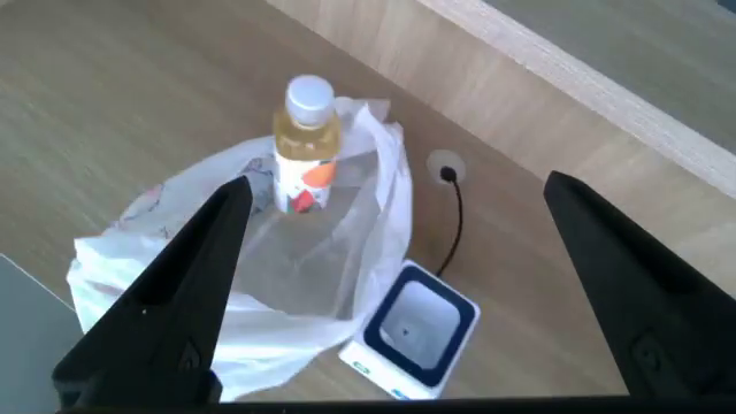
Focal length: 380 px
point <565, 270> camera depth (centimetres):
46.3
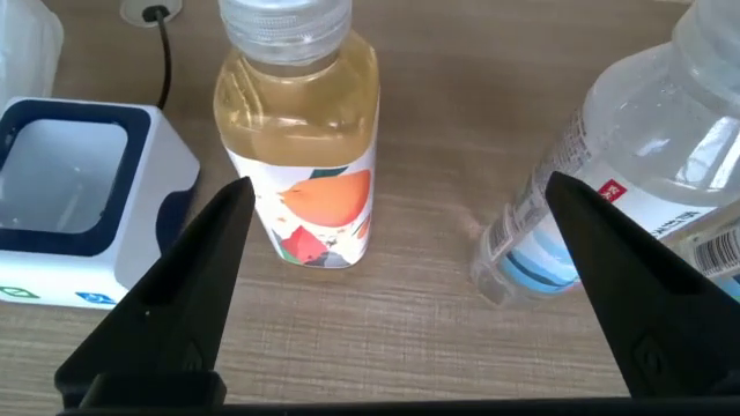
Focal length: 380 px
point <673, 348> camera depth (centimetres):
7.5
